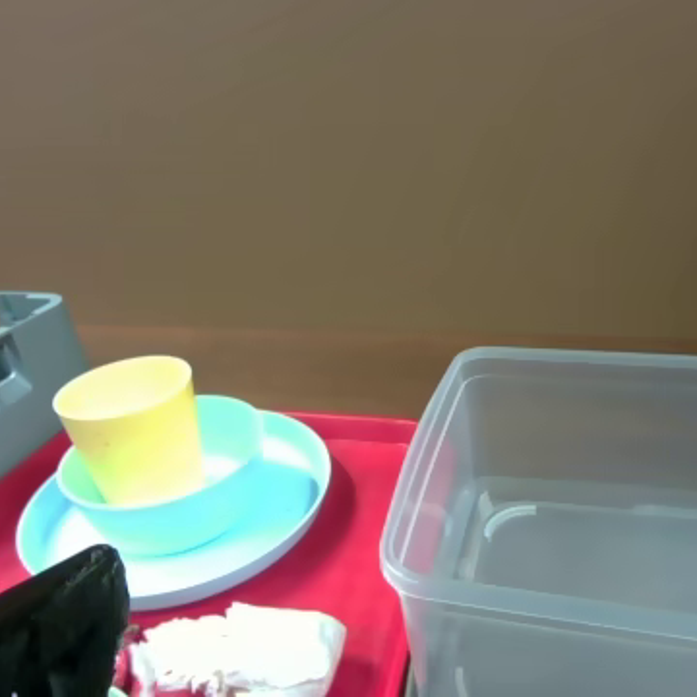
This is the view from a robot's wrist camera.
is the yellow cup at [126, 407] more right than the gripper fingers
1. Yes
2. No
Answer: 2.
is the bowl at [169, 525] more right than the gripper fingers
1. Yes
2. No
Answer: 2.
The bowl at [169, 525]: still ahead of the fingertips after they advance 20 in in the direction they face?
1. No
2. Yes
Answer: 1.
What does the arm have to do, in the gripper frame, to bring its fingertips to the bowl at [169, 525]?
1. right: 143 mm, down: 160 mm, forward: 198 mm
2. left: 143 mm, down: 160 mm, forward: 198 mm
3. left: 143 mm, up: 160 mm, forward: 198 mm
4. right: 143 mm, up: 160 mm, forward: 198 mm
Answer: 2.
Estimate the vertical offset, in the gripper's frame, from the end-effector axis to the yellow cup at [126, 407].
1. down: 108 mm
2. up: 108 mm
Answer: 1.
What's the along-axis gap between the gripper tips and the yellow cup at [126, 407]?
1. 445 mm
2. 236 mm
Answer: 2.
